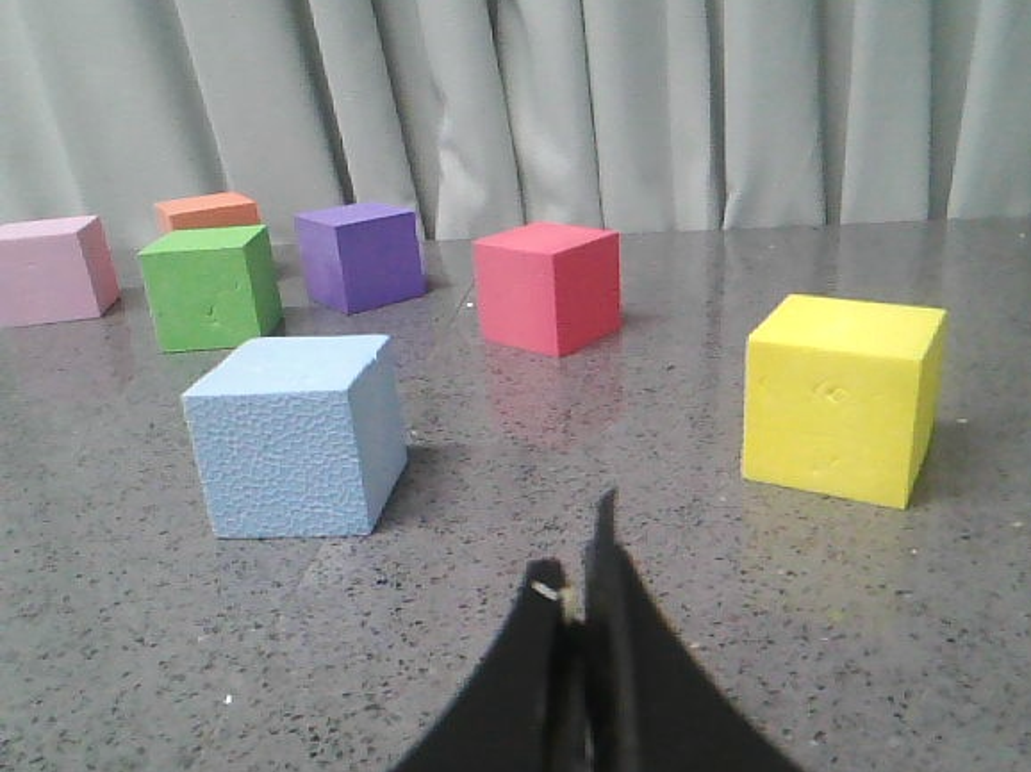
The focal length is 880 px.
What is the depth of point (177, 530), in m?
0.338
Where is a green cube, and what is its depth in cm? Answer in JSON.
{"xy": [207, 277], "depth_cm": 51.4}
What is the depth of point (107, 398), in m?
0.468
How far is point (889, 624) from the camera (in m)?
0.264
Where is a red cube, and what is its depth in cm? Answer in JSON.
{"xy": [548, 291], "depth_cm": 47.8}
